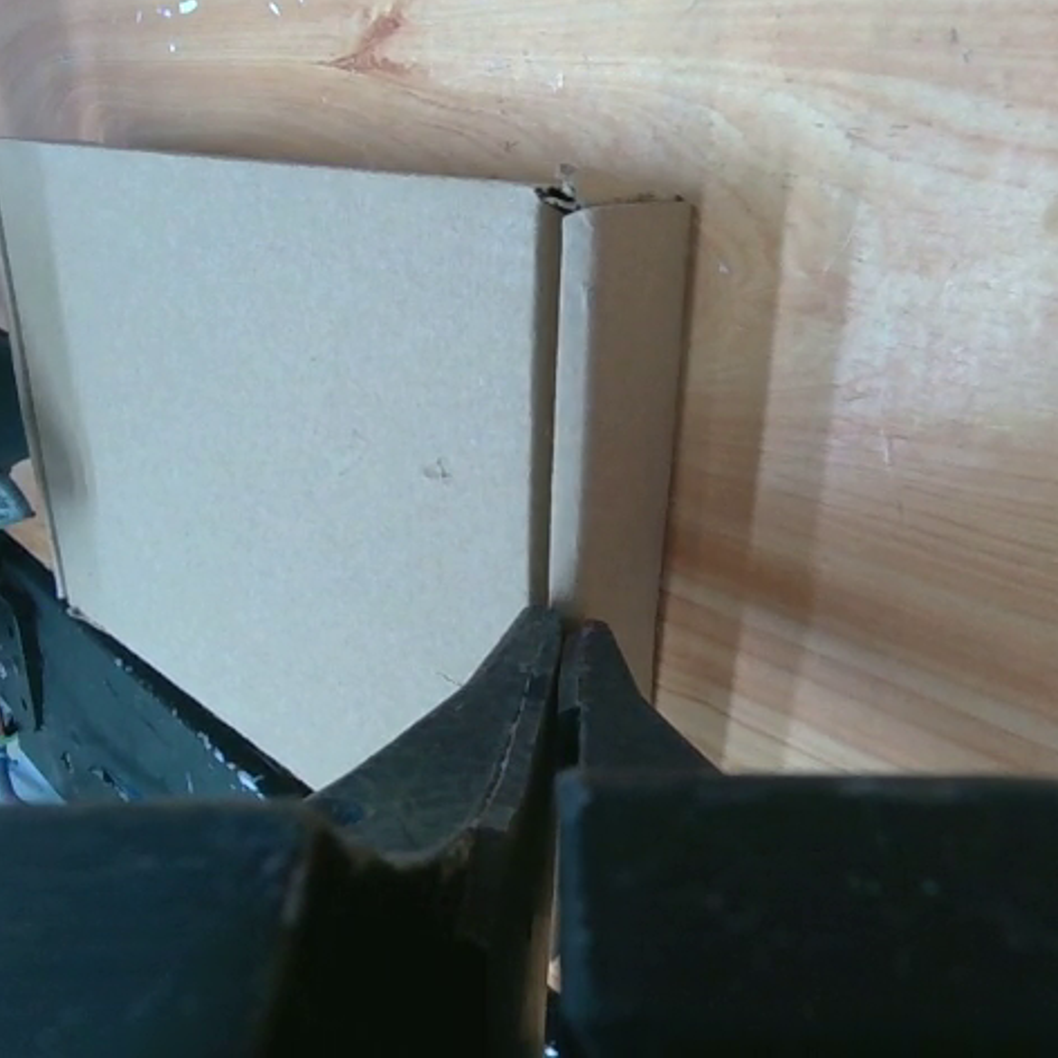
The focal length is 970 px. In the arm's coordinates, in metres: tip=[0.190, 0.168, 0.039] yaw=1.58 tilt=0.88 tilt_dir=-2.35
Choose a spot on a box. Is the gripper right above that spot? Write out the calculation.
Box: at (346, 362)
Spot straight below the gripper: (666, 585)
Error right in the picture ≈ -0.051 m
Error up in the picture ≈ 0.037 m
Picture right, in the arm's axes = (cos(yaw), sin(yaw)) = (cos(1.58), sin(1.58)) = (-0.009, 1.000)
Picture up, in the arm's axes = (-sin(yaw), cos(yaw)) = (-1.000, -0.009)
Move = error right · picture right + error up · picture up = -0.051 · (-0.009, 1.000) + 0.037 · (-1.000, -0.009) = (-0.037, -0.051) m
Target = tip + move = (0.190, 0.168) + (-0.037, -0.051) = (0.153, 0.117) m
Distance to move = √((-0.037)² + (-0.051)²) = 0.063 m
Lined up (within 0.02 m)? 0.063 ≥ 0.02, so no
